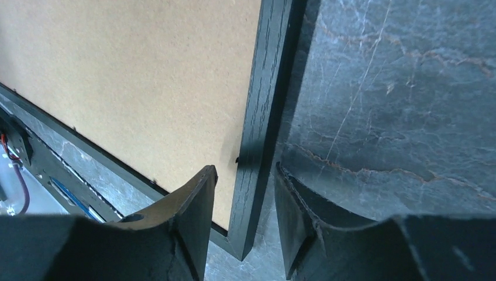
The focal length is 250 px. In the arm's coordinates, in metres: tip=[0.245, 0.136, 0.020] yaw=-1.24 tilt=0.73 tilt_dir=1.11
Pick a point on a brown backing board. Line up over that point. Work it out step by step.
Brown backing board: at (133, 67)
Going straight down, the gripper lands at: (245, 168)
Error right in the picture ≈ -0.096 m
Error up in the picture ≈ 0.053 m
Picture right, in the arm's axes = (cos(yaw), sin(yaw)) = (cos(-1.24), sin(-1.24)) = (0.325, -0.946)
Picture up, in the arm's axes = (-sin(yaw), cos(yaw)) = (0.946, 0.325)
Move = error right × picture right + error up × picture up = -0.096 × (0.325, -0.946) + 0.053 × (0.946, 0.325) = (0.019, 0.108) m
Goal = tip + move = (0.245, 0.136) + (0.019, 0.108) = (0.264, 0.244) m
Length of the move = √(0.019² + 0.108²) = 0.110 m
Lined up to begin with (within 0.02 m)? 0.110 ≥ 0.02, so no
